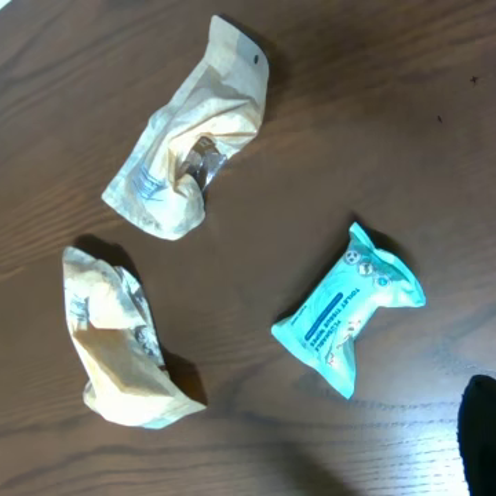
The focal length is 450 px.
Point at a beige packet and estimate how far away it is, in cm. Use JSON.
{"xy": [131, 393], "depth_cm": 42.6}
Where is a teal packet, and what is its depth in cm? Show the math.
Location: (371, 281)
Endpoints: (308, 364), (394, 256)
Span in the image = √((394 - 308)² + (364 - 256)²) = 138 px
Physical span ≈ 11.0 cm
Distance from the camera = focal length · physical span / span in the image = 450 · 11.0 / 138 = 35.9 cm
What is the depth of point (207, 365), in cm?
45.3
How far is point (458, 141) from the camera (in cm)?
36.2
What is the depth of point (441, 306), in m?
0.363
